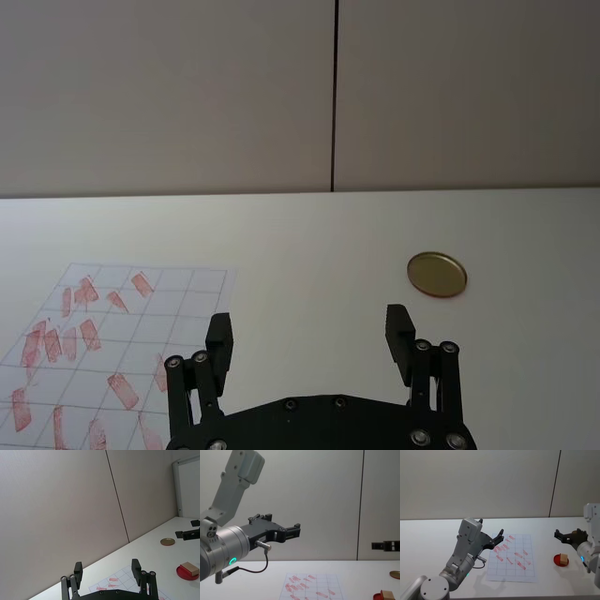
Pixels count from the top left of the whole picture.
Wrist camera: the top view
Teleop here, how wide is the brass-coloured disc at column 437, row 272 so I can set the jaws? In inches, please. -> 2.5 inches.
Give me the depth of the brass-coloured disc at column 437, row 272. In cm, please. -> 39.9 centimetres.
